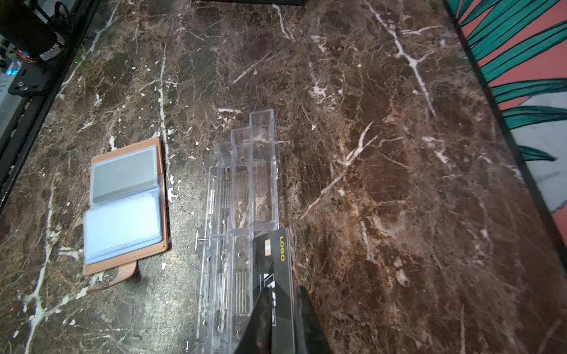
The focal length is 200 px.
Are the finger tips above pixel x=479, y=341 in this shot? yes
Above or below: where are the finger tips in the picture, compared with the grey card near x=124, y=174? below
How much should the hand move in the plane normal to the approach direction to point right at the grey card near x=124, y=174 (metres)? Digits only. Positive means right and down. (-0.221, 0.027)
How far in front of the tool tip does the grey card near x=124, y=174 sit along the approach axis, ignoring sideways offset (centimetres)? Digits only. 18.9
